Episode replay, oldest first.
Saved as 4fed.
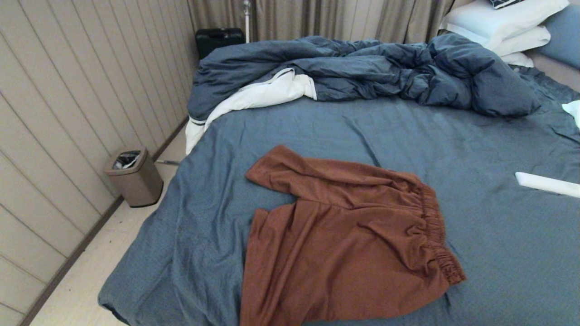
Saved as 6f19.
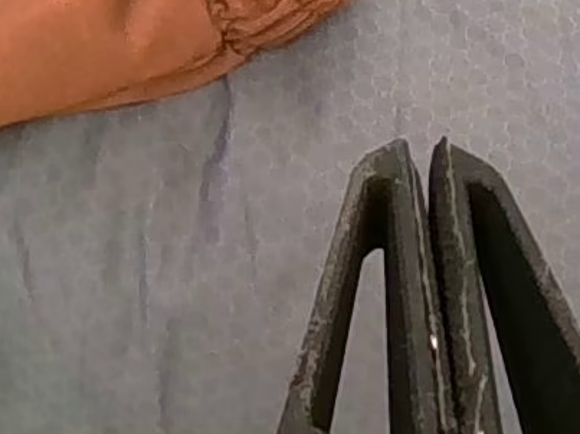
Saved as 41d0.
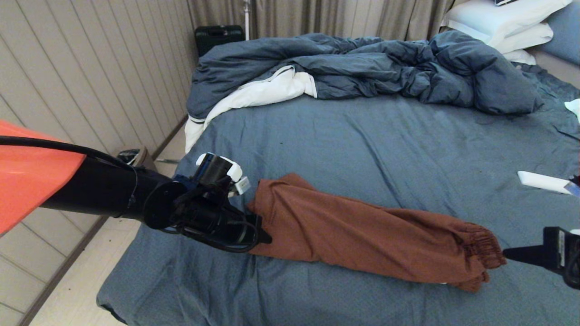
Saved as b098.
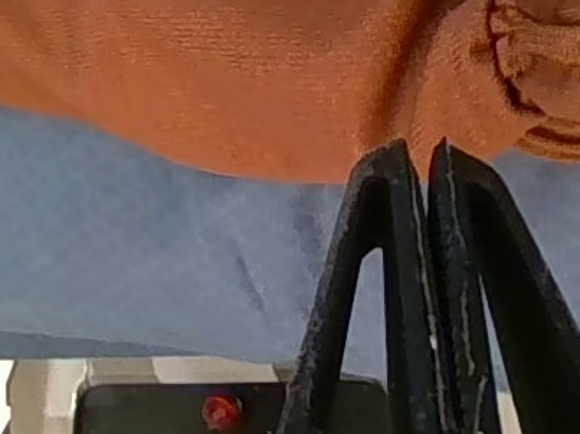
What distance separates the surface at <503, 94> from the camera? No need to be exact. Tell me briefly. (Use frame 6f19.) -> The depth is 28 cm.
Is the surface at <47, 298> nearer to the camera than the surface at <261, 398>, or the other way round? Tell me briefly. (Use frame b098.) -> The surface at <47, 298> is in front.
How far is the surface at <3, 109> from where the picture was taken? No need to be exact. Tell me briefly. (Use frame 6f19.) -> The camera is 28 cm from the surface at <3, 109>.
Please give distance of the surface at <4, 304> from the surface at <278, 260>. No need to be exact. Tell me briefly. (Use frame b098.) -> It's about 13 cm.
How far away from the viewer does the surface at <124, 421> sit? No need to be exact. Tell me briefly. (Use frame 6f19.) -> Roughly 30 cm.
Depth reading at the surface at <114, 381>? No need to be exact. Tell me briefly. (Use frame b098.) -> Looks like 78 cm.
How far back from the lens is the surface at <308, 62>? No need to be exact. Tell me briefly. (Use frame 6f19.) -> Approximately 29 cm.
